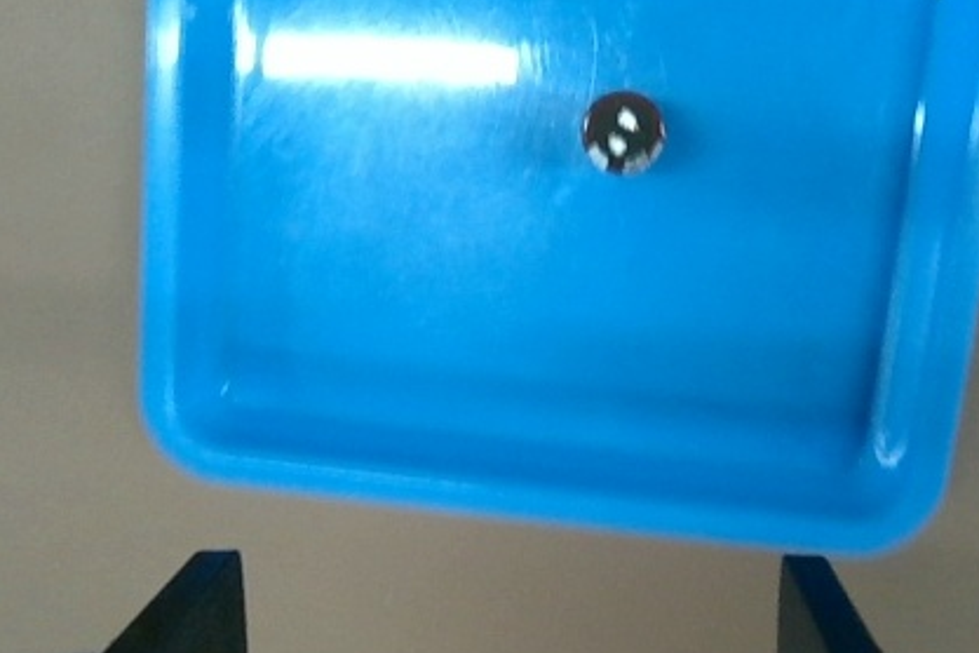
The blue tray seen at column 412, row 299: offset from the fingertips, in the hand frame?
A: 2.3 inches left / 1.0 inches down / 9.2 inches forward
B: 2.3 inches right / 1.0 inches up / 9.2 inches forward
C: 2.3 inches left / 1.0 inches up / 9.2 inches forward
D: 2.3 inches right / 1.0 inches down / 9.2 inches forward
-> C: 2.3 inches left / 1.0 inches up / 9.2 inches forward
